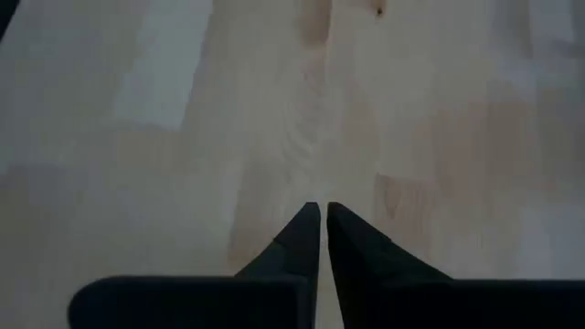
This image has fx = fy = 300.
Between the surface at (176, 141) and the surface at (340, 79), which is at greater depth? The surface at (340, 79).
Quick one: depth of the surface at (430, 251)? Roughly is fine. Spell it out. Nineteen centimetres.
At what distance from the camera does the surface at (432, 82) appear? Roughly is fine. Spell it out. Twenty-two centimetres.
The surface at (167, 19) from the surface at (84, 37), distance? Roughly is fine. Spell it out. Five centimetres.
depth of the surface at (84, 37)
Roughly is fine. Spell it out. Nineteen centimetres.
